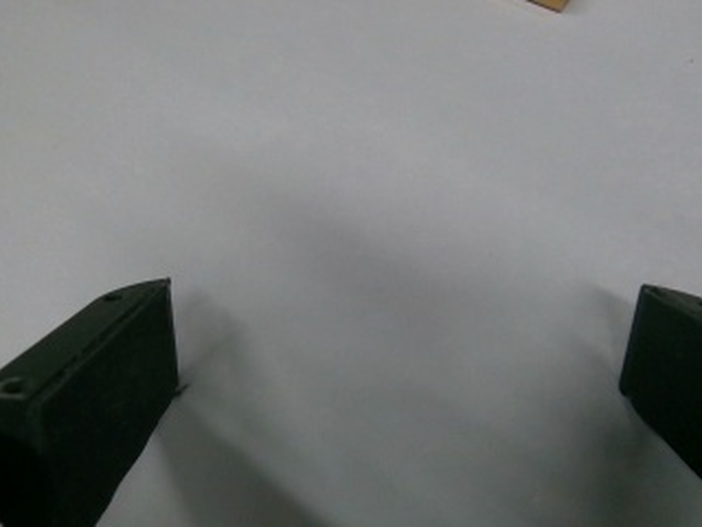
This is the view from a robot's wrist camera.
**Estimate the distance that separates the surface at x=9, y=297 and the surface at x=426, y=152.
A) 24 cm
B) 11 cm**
B) 11 cm

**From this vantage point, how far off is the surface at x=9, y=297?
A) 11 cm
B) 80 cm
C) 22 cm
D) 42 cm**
A) 11 cm

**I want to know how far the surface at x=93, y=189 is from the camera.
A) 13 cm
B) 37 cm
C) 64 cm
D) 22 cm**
A) 13 cm

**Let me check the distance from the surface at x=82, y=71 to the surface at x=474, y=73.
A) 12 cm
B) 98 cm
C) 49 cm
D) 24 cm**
A) 12 cm

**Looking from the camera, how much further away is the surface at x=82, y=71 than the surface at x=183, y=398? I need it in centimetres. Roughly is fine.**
6 cm

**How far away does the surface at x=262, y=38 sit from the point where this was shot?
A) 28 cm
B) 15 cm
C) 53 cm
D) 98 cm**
B) 15 cm

